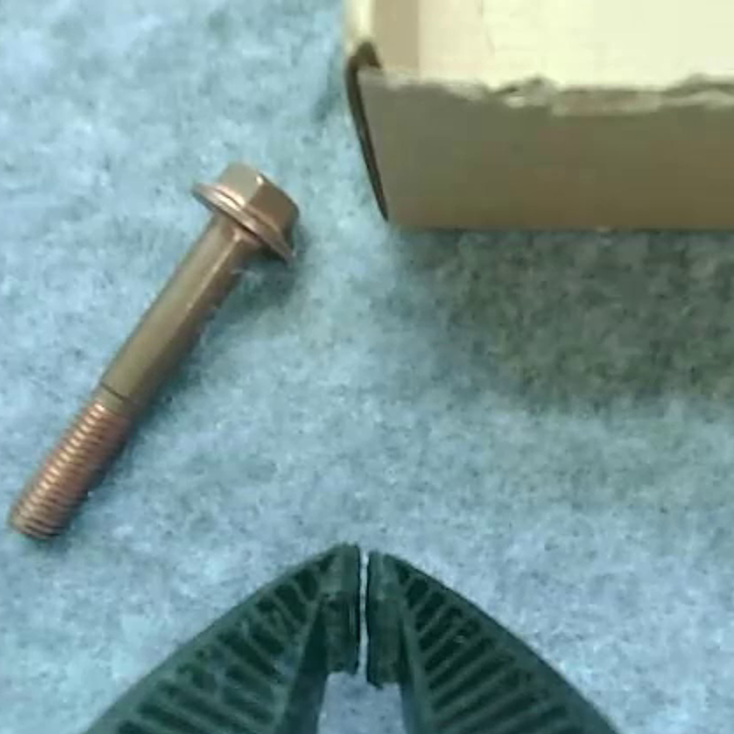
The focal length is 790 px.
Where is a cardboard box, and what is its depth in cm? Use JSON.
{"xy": [508, 113], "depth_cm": 9.8}
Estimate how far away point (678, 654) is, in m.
0.133
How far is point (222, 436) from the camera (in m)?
0.143
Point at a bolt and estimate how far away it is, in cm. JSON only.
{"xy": [253, 218], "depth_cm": 13.4}
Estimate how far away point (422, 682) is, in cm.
9.8
